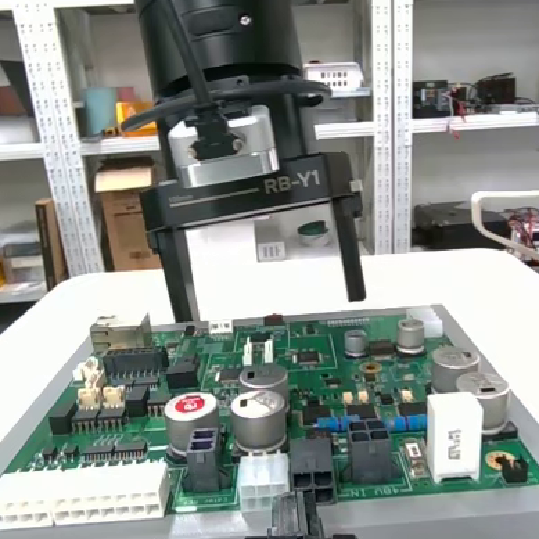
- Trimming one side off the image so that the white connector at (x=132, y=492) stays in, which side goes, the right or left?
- Right.
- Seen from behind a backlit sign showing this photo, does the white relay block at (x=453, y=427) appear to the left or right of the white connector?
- Left.
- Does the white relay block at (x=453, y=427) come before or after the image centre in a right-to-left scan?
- Before.
